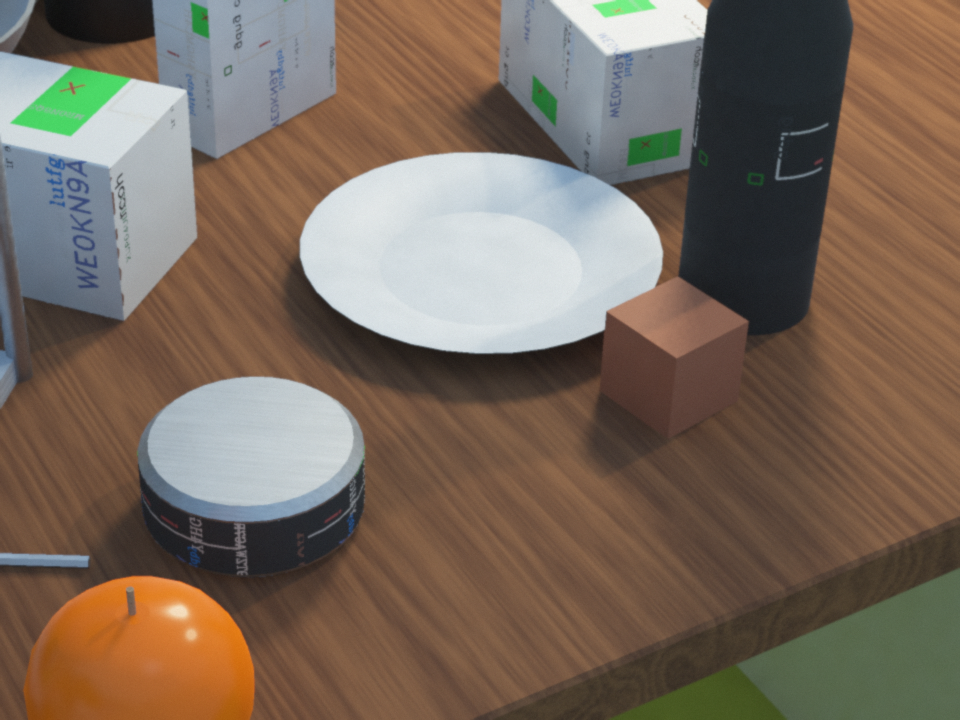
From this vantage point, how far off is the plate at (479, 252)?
89.7 centimetres
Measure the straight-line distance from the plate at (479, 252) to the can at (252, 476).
21.8 centimetres
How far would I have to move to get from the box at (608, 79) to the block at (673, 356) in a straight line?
19.4 centimetres
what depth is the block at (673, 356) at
77.5 centimetres
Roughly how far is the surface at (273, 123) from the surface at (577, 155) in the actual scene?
15.6 centimetres
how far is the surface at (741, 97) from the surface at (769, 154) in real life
2.8 centimetres
